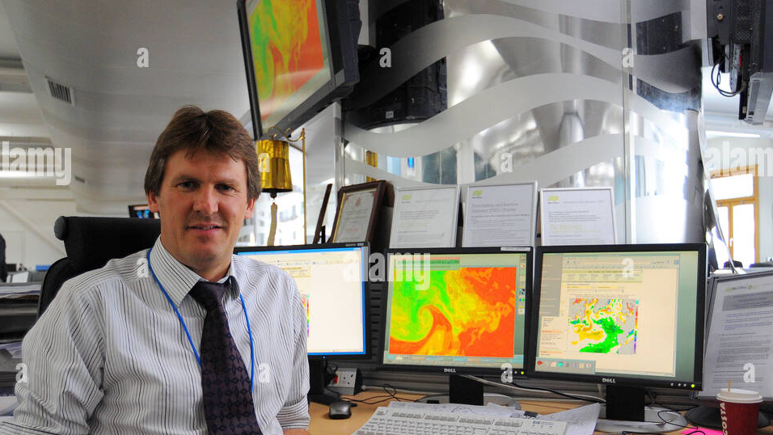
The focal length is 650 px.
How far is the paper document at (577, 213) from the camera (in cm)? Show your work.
Edge pixels: (540, 216), (614, 216)
True size ≈ 25.4 cm
Apparent size = 614 − 540 = 74 px
Distance = focal length × true size / apparent size = 650 × 25.4 / 74 = 223.1 cm
